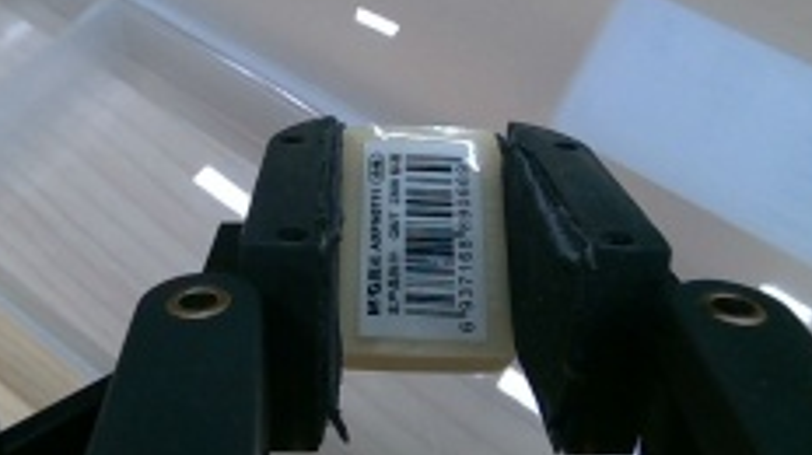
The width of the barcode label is 14 mm.
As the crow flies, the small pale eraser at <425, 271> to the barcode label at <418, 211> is 8 mm.
